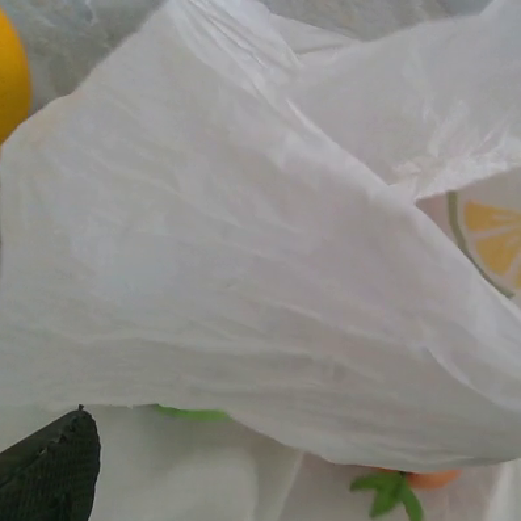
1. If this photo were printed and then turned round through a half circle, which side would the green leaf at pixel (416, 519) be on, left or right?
left
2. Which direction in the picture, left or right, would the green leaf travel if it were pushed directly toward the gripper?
left
